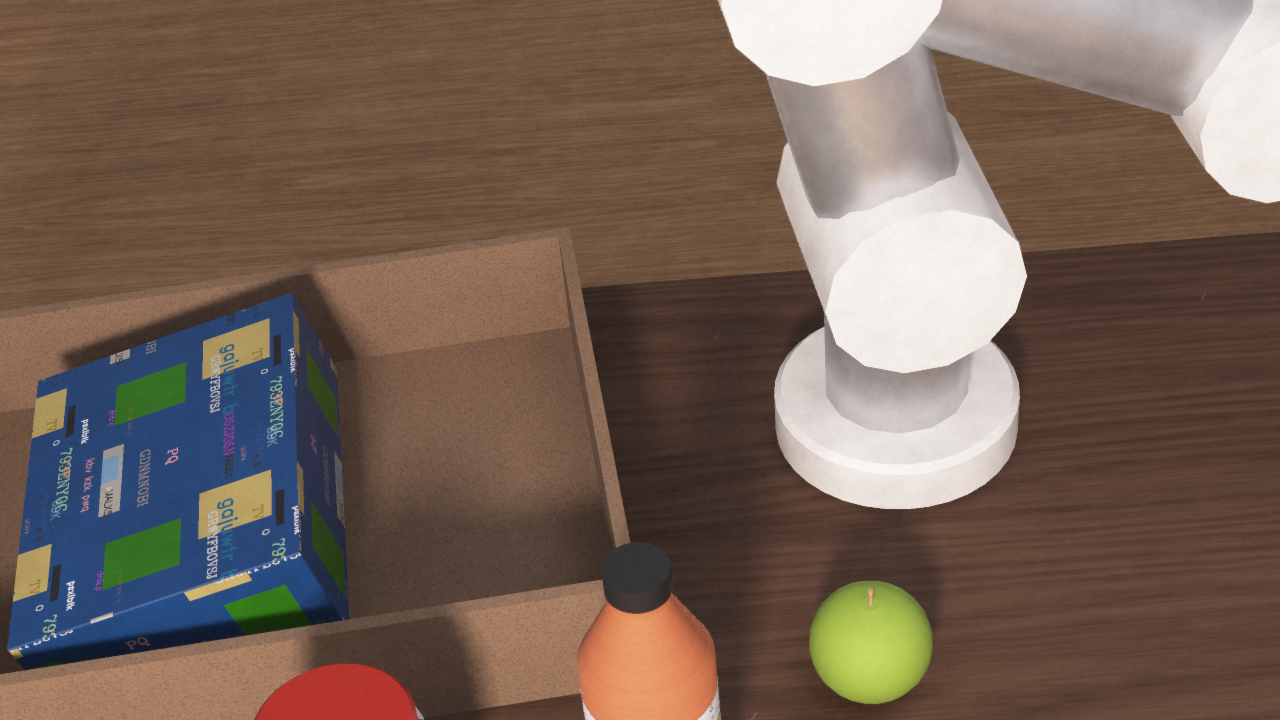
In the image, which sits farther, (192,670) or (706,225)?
(706,225)

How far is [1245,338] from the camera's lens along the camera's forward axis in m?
1.260

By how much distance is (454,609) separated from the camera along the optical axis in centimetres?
104.2

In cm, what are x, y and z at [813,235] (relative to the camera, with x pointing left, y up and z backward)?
(-9.1, 6.6, -109.9)

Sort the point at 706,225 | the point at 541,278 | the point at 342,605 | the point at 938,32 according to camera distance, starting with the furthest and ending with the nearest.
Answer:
the point at 706,225
the point at 541,278
the point at 342,605
the point at 938,32

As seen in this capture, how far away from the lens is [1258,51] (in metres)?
1.046

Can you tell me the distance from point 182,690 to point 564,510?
24.8cm

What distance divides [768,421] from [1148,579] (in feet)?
0.796

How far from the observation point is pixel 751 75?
2996 millimetres

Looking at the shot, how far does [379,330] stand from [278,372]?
14.9cm

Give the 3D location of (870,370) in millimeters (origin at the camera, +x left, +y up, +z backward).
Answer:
(-127, -6, -1145)

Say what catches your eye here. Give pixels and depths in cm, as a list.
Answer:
- box (184, 494): 110.1 cm

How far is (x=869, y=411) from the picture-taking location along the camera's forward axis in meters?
1.166

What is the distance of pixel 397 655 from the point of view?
105.4 cm

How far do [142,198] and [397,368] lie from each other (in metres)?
1.692

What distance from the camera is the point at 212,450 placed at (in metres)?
1.120

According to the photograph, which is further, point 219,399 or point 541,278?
point 541,278

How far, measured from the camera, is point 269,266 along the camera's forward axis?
2.745 metres
